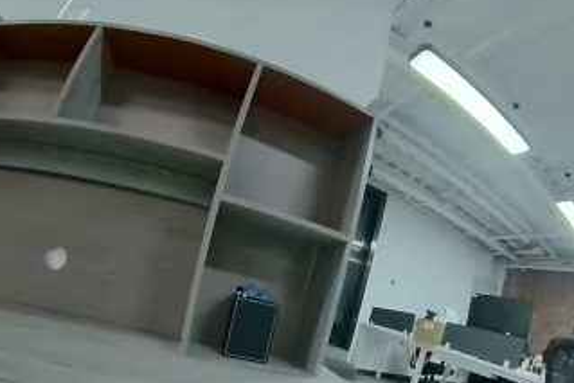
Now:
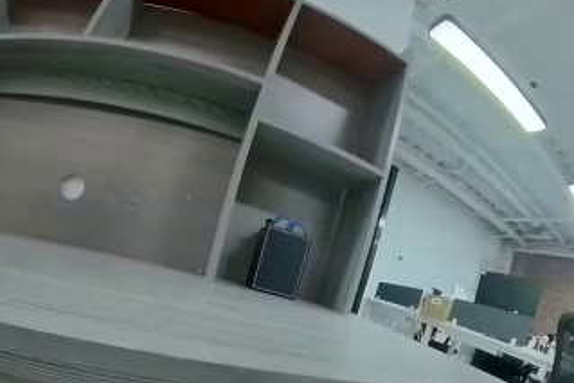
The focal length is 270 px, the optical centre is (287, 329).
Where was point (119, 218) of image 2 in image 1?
[100, 288]
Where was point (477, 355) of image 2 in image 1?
[472, 378]
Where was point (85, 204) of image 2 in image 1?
[68, 273]
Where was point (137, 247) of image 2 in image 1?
[118, 314]
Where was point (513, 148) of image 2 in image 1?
[499, 169]
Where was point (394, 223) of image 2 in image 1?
[386, 247]
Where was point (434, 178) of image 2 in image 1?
[423, 202]
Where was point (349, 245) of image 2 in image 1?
[318, 306]
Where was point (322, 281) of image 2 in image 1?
[296, 338]
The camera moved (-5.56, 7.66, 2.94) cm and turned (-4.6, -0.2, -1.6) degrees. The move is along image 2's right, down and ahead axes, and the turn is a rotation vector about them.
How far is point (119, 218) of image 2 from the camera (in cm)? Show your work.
Match in image 1: (100, 288)
Lens distortion: too large to triangulate
Depth by eye: about 44.1 cm
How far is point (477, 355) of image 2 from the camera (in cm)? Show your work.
Match in image 1: (472, 378)
Lens distortion: too large to triangulate
Depth by eye: about 236.9 cm
